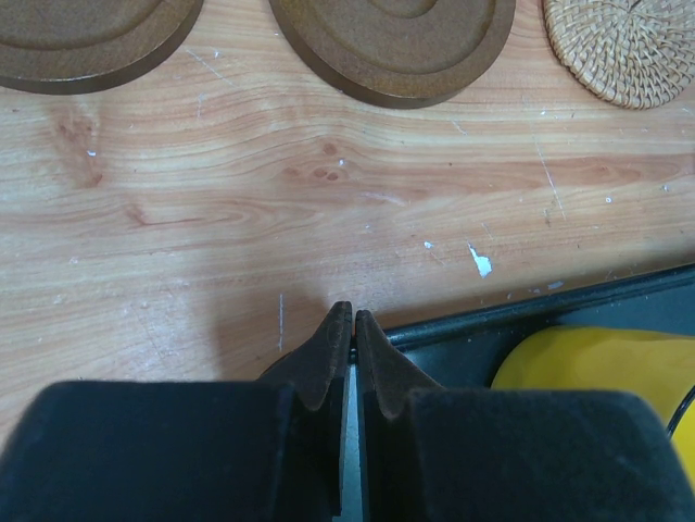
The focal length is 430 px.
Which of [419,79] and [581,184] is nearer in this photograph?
[419,79]

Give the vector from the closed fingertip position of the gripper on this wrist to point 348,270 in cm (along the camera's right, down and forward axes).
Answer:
(-0.2, -1.6, 2.6)

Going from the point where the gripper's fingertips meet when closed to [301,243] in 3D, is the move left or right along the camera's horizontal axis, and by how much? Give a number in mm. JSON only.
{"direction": "left", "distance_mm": 20}

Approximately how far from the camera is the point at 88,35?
142 millimetres

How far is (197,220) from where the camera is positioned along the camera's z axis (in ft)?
0.524

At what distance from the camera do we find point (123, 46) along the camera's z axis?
0.144 meters

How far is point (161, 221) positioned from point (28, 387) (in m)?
0.072

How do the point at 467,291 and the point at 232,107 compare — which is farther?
the point at 467,291

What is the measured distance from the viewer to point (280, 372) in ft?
0.289

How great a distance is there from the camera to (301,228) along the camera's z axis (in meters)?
0.170

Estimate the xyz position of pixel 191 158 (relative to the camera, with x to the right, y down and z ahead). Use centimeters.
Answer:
(-6.1, -4.0, 15.9)

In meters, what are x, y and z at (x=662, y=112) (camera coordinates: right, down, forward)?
(0.165, -0.081, 0.224)

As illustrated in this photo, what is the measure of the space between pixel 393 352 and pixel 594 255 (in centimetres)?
15.9

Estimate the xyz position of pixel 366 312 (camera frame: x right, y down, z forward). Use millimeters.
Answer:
(4, 16, 140)

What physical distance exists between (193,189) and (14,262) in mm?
64

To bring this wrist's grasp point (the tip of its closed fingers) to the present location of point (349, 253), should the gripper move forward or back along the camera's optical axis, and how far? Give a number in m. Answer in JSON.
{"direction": "forward", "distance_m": 0.026}

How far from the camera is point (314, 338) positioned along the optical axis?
111mm

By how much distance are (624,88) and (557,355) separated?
14.2 cm

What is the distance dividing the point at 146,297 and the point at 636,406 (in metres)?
0.156

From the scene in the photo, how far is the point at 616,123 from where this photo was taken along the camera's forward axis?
21.5cm

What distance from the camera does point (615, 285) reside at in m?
0.202

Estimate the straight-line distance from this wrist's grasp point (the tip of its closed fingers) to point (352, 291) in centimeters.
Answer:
2.8

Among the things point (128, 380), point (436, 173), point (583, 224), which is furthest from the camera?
point (583, 224)

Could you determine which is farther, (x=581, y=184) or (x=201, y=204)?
(x=581, y=184)

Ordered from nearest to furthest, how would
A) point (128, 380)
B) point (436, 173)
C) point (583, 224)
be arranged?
point (128, 380), point (436, 173), point (583, 224)

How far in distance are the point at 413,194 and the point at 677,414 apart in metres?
0.118

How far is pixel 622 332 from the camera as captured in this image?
0.160 meters
